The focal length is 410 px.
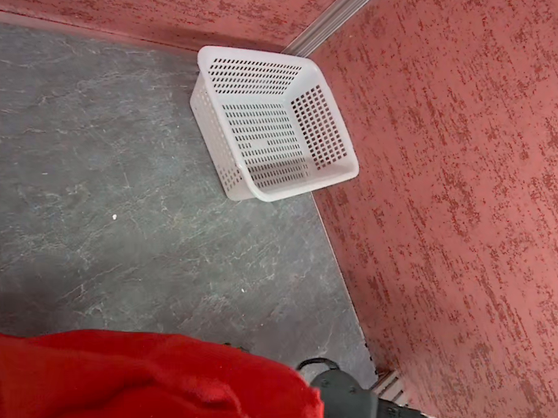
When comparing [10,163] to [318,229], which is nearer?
[10,163]

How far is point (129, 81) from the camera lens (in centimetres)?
71.8

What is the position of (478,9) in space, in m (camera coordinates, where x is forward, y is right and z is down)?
(0.719, 0.357, -0.332)

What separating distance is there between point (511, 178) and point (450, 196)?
0.115 m

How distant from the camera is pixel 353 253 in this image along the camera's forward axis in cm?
95.3

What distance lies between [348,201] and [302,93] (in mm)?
252

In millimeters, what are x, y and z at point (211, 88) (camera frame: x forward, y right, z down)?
(683, -105, -180)

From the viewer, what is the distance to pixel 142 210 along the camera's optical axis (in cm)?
64.8

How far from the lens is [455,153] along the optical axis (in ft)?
2.526

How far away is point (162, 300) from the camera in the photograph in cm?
61.5

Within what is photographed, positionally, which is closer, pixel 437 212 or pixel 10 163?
pixel 10 163

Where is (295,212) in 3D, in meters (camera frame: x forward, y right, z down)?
(0.878, 0.039, 0.008)

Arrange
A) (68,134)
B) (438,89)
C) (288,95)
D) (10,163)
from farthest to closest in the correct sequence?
(288,95), (438,89), (68,134), (10,163)

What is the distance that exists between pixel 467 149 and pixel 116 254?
0.624 metres

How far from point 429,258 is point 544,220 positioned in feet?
0.741

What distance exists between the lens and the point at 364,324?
959 millimetres

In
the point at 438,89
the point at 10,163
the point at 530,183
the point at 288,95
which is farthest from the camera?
the point at 288,95

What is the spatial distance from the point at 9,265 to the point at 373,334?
71.6cm

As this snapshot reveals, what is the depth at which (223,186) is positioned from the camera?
77.0 cm

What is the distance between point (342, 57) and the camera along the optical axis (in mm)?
919

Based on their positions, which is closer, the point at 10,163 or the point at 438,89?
the point at 10,163

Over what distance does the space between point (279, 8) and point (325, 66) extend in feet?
0.558

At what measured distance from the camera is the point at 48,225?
1.821 ft
